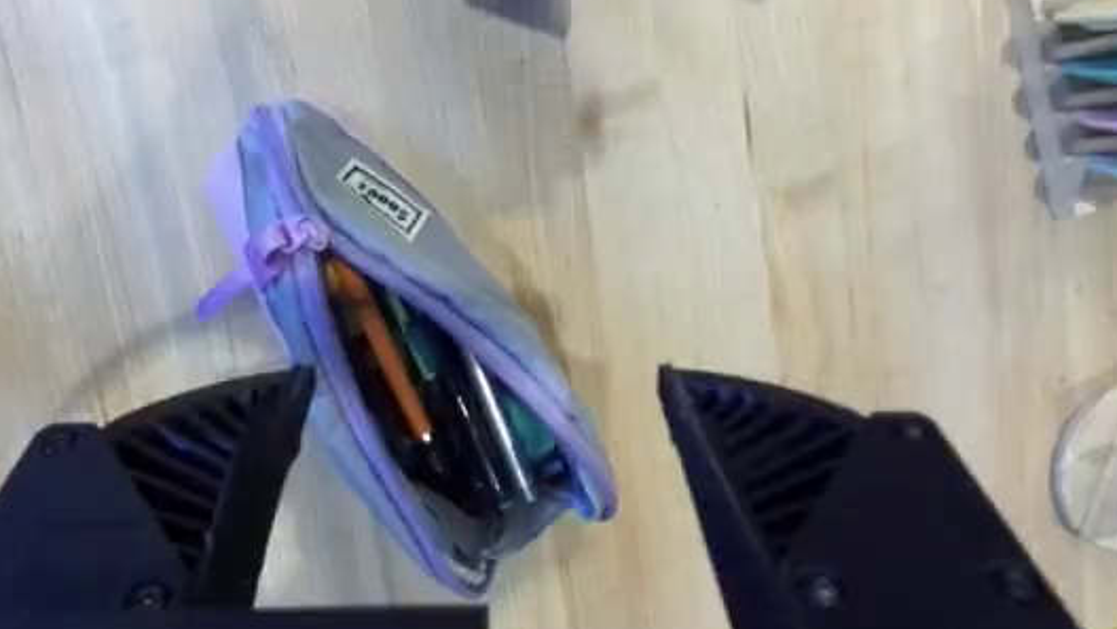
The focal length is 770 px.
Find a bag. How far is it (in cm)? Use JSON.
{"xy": [326, 221], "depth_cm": 27.9}
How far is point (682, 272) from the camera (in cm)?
39.9
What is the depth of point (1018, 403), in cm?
44.5
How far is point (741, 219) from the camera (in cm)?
40.1
